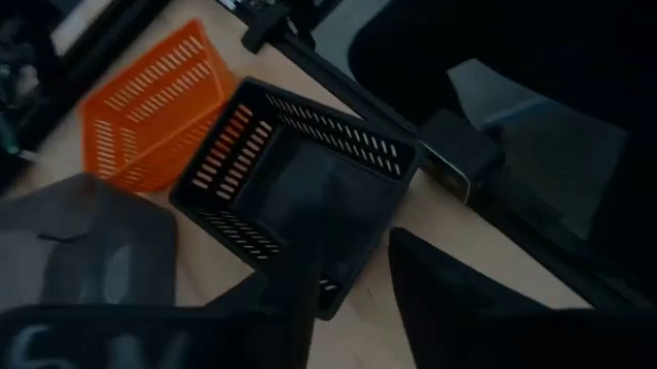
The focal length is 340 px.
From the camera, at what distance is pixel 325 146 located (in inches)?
10.92

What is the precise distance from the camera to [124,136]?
0.353 meters

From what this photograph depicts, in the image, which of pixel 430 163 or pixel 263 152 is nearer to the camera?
pixel 430 163

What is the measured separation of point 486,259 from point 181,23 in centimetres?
43.0

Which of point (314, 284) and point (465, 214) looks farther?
point (465, 214)

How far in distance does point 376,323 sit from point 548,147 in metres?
0.161

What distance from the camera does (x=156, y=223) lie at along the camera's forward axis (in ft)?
0.957

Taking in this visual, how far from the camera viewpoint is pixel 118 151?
33.7cm

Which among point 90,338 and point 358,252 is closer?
point 90,338

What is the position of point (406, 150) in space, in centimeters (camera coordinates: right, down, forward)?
(4.7, -2.1, 20.4)

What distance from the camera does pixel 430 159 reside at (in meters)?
0.199

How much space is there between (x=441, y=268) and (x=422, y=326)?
0.016m

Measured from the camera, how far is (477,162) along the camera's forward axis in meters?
0.176

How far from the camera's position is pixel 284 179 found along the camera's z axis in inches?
11.17

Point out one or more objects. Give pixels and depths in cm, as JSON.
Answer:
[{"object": "black slotted basket", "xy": [297, 184], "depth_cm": 27.7}]

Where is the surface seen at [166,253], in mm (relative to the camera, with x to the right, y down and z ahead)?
(-142, 61, 292)

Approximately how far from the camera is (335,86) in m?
0.295

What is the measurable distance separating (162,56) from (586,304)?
0.383 meters
